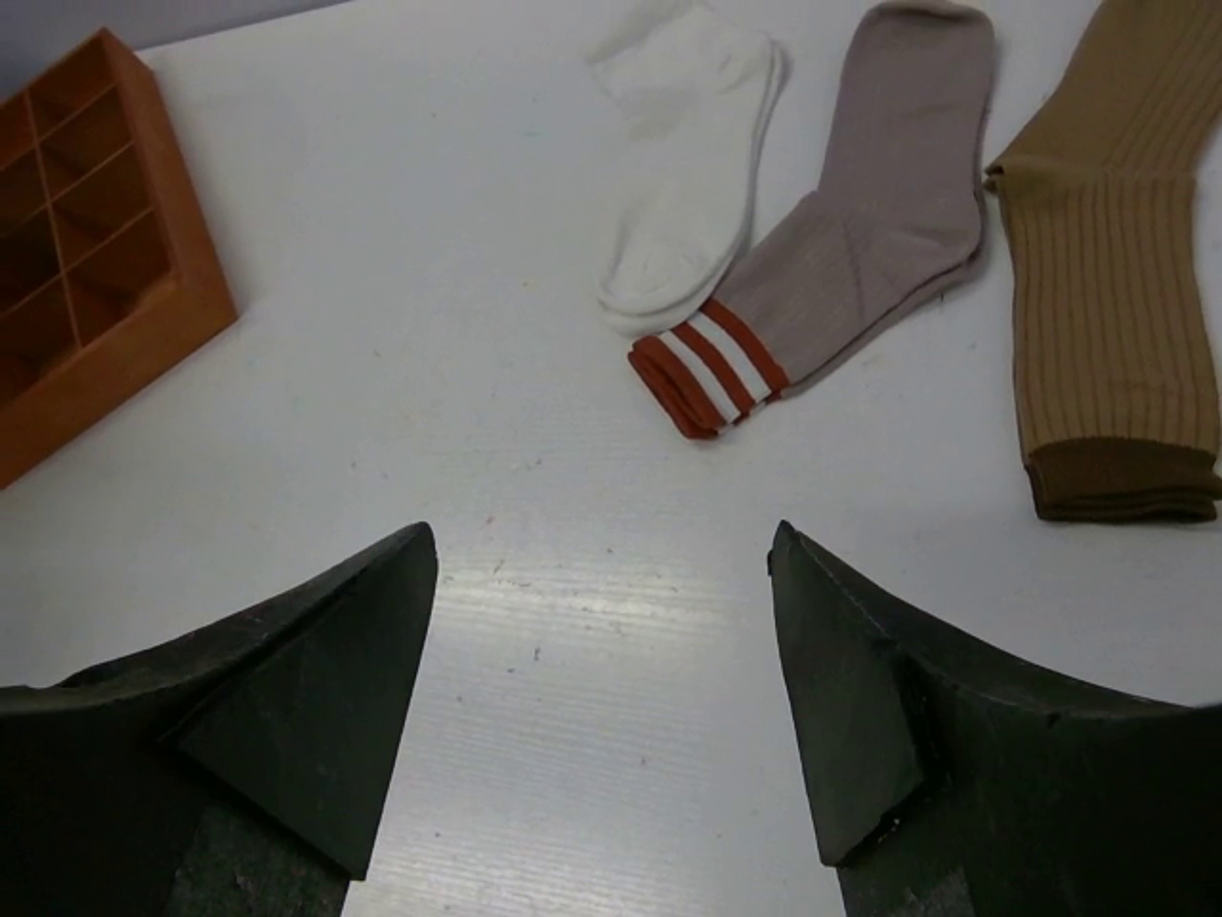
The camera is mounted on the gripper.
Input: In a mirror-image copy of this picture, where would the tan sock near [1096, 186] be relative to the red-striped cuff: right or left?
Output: left
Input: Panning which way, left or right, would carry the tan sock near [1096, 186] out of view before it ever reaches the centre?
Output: left
